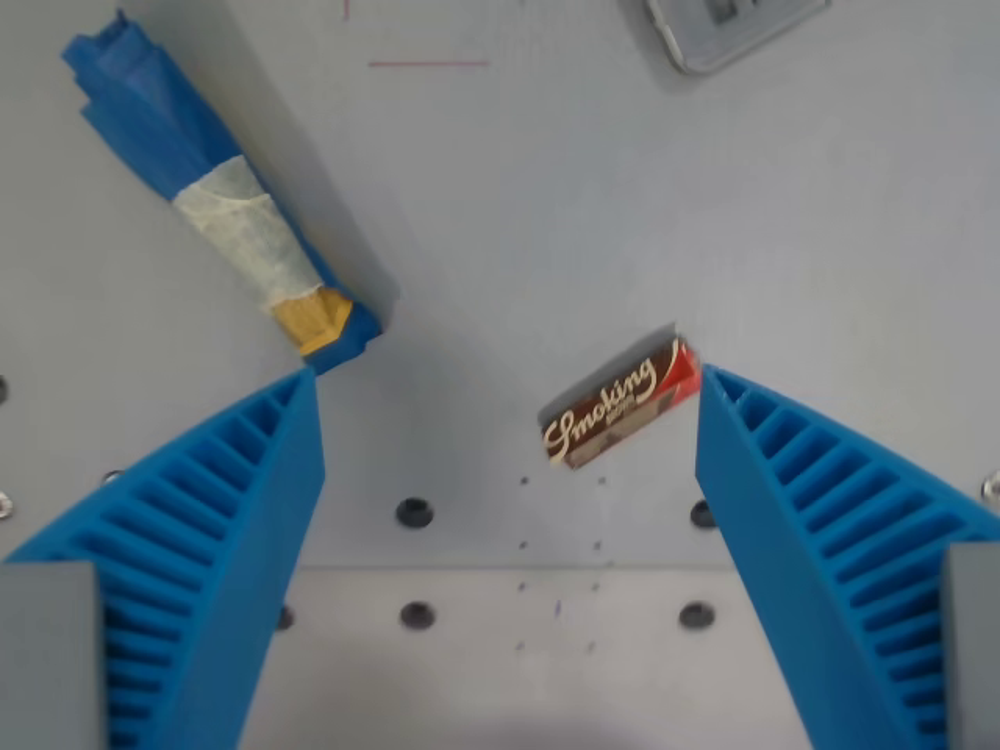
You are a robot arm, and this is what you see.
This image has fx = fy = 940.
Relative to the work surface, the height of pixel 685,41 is 16 millimetres.
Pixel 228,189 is 31 millimetres above the work surface.
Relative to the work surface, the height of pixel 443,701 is 0 millimetres.
